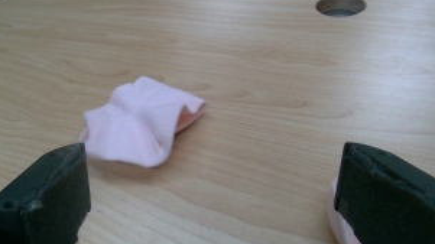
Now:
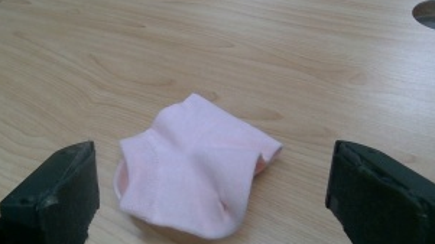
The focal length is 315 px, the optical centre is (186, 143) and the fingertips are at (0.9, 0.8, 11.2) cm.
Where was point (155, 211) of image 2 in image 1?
[108, 152]
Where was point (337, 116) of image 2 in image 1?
[253, 82]
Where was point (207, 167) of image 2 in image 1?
[146, 118]
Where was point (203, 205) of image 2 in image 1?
[143, 144]
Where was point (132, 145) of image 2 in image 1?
[92, 113]
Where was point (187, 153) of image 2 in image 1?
[133, 113]
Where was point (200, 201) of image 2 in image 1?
[141, 142]
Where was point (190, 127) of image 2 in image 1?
[136, 96]
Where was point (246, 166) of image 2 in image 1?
[173, 112]
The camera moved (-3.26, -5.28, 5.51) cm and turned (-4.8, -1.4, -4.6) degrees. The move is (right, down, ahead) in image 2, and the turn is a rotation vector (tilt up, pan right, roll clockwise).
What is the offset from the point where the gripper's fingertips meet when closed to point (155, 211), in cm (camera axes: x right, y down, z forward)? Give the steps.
Match in image 1: (108, 152)
Lens distortion: small
With the camera's turn undone = (108, 152) rotated by (4.8, 1.4, 4.6) degrees = (117, 120)
Shift in y = 120 - 211 = -91 px
Pixels from centre = 120 - 143 = -23 px
Depth = (focal length · move down - pixels from centre · move ahead) / shift = (315 · (-5.28) - (-23) · 5.51) / (-91) = (-1663.2 - (-126.73)) / (-91) = -1536.47 / (-91) = 16.9 cm
Right of the camera = (x - centre x) · depth / focal length = (155 - 186) · 16.9 / 315 = -1.7 cm
Down from the camera = (y - centre y) · depth / focal length = (211 - 143) · 16.9 / 315 = 3.6 cm
From the fingertips = (right, down, depth) - fingertips = (-1.7, 3.6, 16.9) - (0.9, 0.8, 11.2) = (-2.6, 2.8, 5.7) cm
Between the fingers? no
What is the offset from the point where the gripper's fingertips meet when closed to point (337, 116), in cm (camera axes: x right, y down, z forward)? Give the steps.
Match in image 1: (253, 82)
Lens distortion: small
With the camera's turn undone = (253, 82) rotated by (4.8, 1.4, 4.6) degrees = (268, 60)
Shift in x = 268 - 337 = -69 px
Pixels from centre = 268 - 186 = 82 px
Depth = (focal length · move right - pixels from centre · move ahead) / shift = (315 · (-3.26) - 82 · 5.51) / (-69) = (-1026.9 - 451.82) / (-69) = -1478.72 / (-69) = 21.4 cm
Right of the camera = (x - centre x) · depth / focal length = (337 - 186) · 21.4 / 315 = 10.3 cm
Down from the camera = (y - centre y) · depth / focal length = (116 - 143) · 21.4 / 315 = -1.8 cm
From the fingertips = (right, down, depth) - fingertips = (10.3, -1.8, 21.4) - (0.9, 0.8, 11.2) = (9.4, -2.6, 10.2) cm
Between the fingers? no
